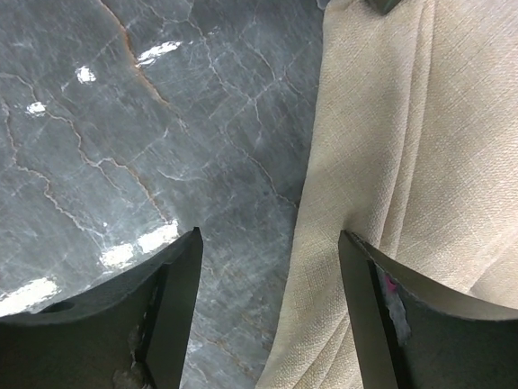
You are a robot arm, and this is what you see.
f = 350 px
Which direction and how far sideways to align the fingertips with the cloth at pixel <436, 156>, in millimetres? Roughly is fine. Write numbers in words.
right by sixty-six millimetres
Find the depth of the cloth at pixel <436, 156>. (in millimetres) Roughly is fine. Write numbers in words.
one hundred thirty-eight millimetres
